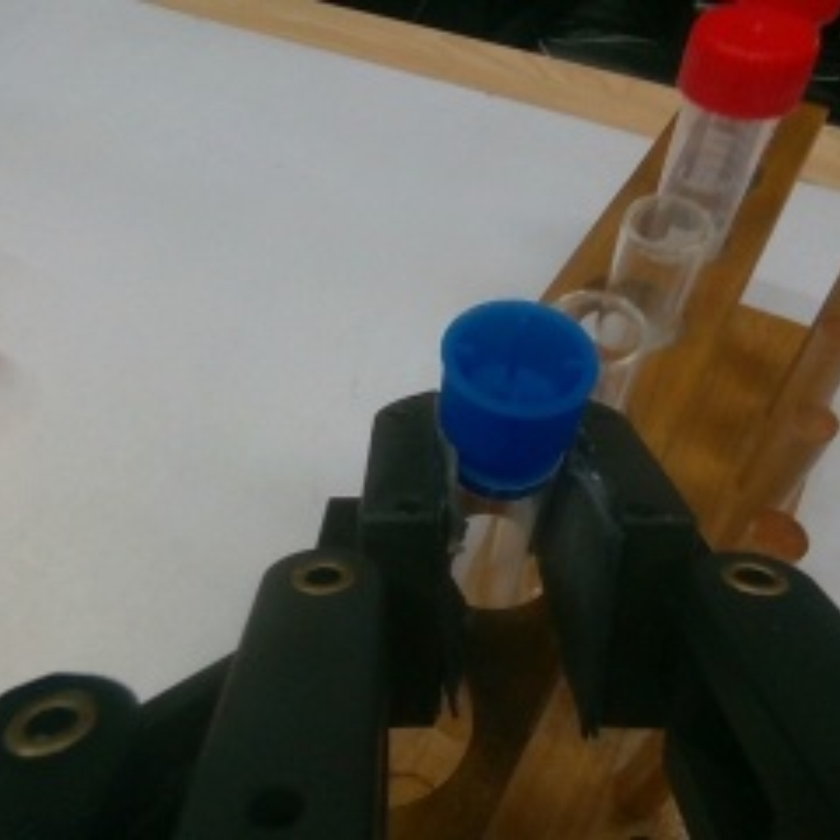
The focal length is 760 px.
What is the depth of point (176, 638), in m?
0.196
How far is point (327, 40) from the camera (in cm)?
47.6
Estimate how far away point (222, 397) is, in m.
0.252
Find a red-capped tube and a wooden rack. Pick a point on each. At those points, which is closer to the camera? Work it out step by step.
Red-capped tube: at (743, 78), depth ≈ 12.4 cm
Wooden rack: at (729, 404), depth ≈ 22.5 cm
Compare the depths: 12.4 < 22.5
Closer: red-capped tube
